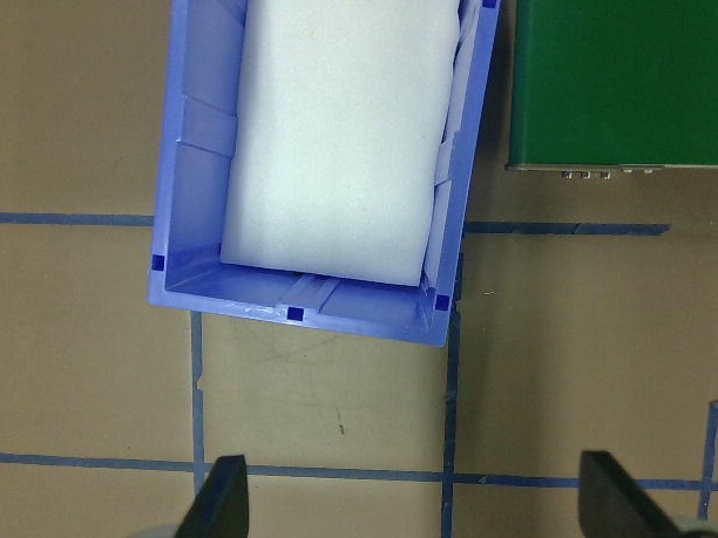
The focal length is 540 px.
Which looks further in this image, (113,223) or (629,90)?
(113,223)

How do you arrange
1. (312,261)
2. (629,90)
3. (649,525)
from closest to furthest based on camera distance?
(649,525) → (629,90) → (312,261)

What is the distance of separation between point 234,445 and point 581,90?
17.08 inches

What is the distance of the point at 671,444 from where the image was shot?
49.1cm

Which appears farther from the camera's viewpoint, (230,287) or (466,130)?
(230,287)

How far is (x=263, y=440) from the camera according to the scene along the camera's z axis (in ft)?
1.713

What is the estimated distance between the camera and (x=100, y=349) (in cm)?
52.3

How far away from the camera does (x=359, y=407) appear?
0.510m

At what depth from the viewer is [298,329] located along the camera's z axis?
19.87 inches

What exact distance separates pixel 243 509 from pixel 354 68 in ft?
1.225

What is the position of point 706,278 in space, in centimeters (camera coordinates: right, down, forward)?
(30.5, 0.8, 46.9)

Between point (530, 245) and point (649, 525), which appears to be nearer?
point (649, 525)

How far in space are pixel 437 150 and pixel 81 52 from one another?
32.8 cm

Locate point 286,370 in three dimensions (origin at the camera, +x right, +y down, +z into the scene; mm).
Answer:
(-68, 96, 511)

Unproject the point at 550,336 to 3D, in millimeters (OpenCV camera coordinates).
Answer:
(173, 62, 487)

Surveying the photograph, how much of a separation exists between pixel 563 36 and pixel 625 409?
327 millimetres

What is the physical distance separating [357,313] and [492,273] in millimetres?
163

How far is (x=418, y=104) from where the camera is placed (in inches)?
17.22

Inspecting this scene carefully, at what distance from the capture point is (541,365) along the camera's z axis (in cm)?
49.1

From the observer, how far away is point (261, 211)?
45.6 cm

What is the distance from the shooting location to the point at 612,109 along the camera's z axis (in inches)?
15.51

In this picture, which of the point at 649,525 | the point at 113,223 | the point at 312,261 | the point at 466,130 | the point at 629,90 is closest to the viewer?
the point at 649,525

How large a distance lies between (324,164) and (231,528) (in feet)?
1.161
